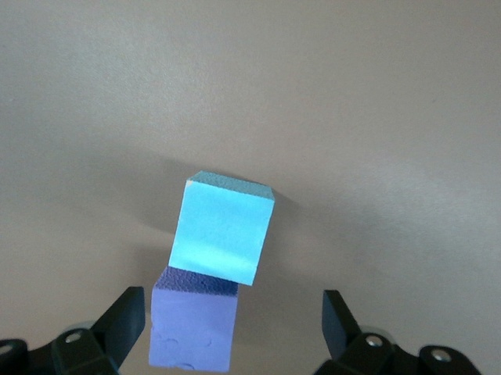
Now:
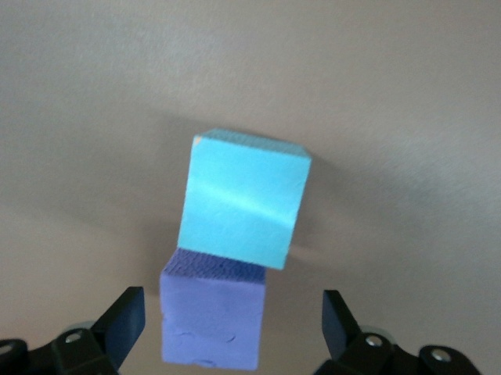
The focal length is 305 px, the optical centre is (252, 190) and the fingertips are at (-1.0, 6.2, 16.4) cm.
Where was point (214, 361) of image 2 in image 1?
[193, 364]
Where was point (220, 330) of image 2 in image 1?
[199, 336]
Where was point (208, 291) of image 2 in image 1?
[191, 303]
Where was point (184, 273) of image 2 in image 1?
[172, 288]
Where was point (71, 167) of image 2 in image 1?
[77, 196]
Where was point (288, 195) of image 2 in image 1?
[257, 227]
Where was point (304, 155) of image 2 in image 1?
[269, 197]
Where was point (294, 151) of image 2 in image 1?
[263, 194]
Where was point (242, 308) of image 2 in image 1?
[218, 318]
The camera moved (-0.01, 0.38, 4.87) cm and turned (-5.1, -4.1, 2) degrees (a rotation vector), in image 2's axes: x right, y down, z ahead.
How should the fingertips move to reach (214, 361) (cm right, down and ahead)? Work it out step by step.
In image 1: (193, 364)
Lens distortion: small
Without the rotation = (193, 364) rotated by (5.1, 4.1, -2) degrees = (223, 330)
Parallax in y = 330 - 361 = -31 px
Pixels from centre = 330 - 190 = 140 px
Depth = (focal length × move down - pixels from centre × move ahead) / parallax = (305 × 0.38 - 140 × 4.87) / (-31) = (115.9 - 681.8) / (-31) = -565.9 / (-31) = 18.3 cm
Right of the camera = (x - centre x) × depth / focal length = (214 - 252) × 18.3 / 305 = -2.3 cm
Down from the camera = (y - centre y) × depth / focal length = (361 - 190) × 18.3 / 305 = 10.3 cm
Offset = (right, down, depth) - fingertips = (-2.3, 10.3, 18.3) - (-1.0, 6.2, 16.4) = (-1.3, 4.1, 1.9) cm
Between the fingers? no
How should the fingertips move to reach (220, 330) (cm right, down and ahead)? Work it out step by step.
In image 1: (199, 336)
Lens distortion: small
Without the rotation = (199, 336) rotated by (5.1, 4.1, -2) degrees = (227, 304)
Parallax in y = 304 - 330 = -26 px
Pixels from centre = 304 - 190 = 114 px
Depth = (focal length × move down - pixels from centre × move ahead) / parallax = (305 × 0.38 - 114 × 4.87) / (-26) = (115.9 - 555.18) / (-26) = -439.28 / (-26) = 16.9 cm
Right of the camera = (x - centre x) × depth / focal length = (220 - 252) × 16.9 / 305 = -1.8 cm
Down from the camera = (y - centre y) × depth / focal length = (330 - 190) × 16.9 / 305 = 7.8 cm
Offset = (right, down, depth) - fingertips = (-1.8, 7.8, 16.9) - (-1.0, 6.2, 16.4) = (-0.8, 1.6, 0.5) cm
Between the fingers? maybe
